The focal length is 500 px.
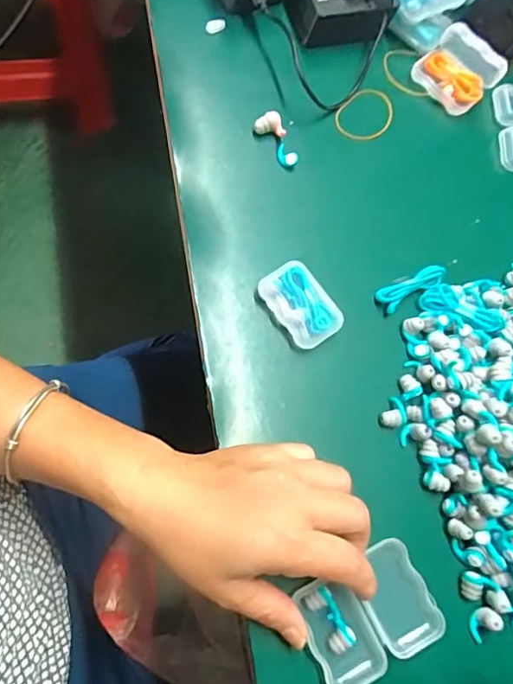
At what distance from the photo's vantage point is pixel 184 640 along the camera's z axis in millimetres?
509

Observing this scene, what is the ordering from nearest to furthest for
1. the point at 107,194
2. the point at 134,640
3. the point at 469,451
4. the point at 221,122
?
the point at 469,451 < the point at 221,122 < the point at 134,640 < the point at 107,194

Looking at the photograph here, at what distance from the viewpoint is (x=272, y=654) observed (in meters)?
0.29

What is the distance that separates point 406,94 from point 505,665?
1.294 ft

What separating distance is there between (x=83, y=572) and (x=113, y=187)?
2.751 ft

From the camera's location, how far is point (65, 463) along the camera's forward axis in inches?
10.06

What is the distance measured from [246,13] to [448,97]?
0.569ft

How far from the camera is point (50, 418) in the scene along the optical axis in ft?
0.88

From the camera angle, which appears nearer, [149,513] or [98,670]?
[149,513]

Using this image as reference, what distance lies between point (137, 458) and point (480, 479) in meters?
0.20

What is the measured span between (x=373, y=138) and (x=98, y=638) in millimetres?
470

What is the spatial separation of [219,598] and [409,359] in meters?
0.19

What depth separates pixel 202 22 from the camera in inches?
15.05

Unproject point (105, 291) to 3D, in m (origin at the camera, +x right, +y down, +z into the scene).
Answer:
(-0.328, -0.109, 1.025)

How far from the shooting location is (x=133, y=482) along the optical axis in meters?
0.26

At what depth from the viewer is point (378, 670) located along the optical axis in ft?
0.98

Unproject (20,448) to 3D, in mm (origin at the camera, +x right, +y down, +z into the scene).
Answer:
(-130, 57, 259)

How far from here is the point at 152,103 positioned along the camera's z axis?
3.457 ft

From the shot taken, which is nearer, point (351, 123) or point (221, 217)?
point (221, 217)

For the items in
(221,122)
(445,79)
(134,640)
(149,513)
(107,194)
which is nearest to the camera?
(149,513)

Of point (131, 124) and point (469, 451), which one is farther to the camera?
point (131, 124)

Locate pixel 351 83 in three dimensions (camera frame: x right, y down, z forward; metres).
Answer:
(0.070, -0.204, 0.401)

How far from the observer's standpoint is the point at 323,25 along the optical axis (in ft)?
1.28
